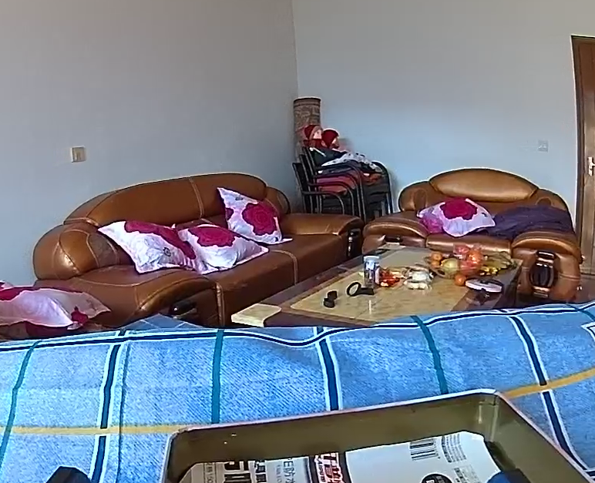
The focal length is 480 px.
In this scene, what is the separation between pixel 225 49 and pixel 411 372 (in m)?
3.78

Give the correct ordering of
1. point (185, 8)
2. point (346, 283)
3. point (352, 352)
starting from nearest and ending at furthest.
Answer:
point (352, 352) → point (346, 283) → point (185, 8)

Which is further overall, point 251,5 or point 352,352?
point 251,5

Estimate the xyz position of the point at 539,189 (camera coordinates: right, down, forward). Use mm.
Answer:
(1882, -483, 3383)

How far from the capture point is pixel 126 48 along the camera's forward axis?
2.80m

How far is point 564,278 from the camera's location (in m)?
2.71

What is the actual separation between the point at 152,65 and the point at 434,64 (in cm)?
239.5

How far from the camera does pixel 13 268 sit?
2.18 meters

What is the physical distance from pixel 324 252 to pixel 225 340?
272.4 centimetres

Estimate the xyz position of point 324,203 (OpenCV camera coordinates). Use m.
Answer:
(0.226, -0.317, 3.941)

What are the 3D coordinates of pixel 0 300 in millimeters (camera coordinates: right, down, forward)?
(-880, 138, 1202)

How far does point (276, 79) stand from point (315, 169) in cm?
98.1

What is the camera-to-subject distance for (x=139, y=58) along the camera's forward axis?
289.1cm

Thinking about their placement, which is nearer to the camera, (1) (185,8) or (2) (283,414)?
(2) (283,414)

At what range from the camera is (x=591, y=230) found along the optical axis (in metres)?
3.52

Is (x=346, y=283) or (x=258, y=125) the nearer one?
(x=346, y=283)

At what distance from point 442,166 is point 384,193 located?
571 mm

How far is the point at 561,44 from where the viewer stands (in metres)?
3.40

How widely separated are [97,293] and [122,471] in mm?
1752

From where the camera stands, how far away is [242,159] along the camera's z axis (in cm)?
381.9

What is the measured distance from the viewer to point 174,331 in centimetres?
34.7

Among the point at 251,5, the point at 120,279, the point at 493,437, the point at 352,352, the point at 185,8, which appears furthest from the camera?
the point at 251,5

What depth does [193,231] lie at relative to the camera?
2561mm
